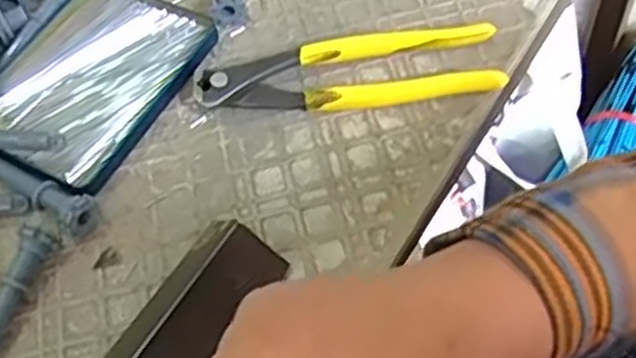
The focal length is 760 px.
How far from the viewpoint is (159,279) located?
0.37 m

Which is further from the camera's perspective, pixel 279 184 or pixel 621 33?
pixel 621 33

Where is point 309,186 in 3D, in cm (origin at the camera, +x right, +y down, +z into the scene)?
(-0.4, 0.4, 39.0)

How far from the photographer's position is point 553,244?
0.23 meters

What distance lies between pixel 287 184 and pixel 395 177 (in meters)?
0.06

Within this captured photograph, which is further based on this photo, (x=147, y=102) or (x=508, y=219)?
(x=147, y=102)

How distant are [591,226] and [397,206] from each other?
155mm

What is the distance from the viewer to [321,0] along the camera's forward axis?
45.8 centimetres

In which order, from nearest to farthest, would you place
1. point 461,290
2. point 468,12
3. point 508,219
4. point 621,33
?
point 461,290
point 508,219
point 468,12
point 621,33

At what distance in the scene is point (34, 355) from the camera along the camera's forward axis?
359mm

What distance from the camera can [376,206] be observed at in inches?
14.99

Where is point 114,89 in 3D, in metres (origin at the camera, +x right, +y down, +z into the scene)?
(-0.115, -0.051, 0.430)

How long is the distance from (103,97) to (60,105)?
2.4 cm

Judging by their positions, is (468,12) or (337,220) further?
(468,12)

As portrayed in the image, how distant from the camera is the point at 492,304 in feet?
0.71

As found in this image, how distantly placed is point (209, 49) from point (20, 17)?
4.58 inches

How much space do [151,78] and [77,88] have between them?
0.137ft

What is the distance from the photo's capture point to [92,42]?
0.45 m

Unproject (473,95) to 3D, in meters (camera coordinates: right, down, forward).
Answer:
(0.084, -0.045, 0.405)

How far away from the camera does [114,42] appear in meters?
0.45

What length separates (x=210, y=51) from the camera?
0.45 meters

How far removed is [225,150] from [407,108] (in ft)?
0.33

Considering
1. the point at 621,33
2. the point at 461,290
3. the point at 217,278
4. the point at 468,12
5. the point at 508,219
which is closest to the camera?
the point at 461,290
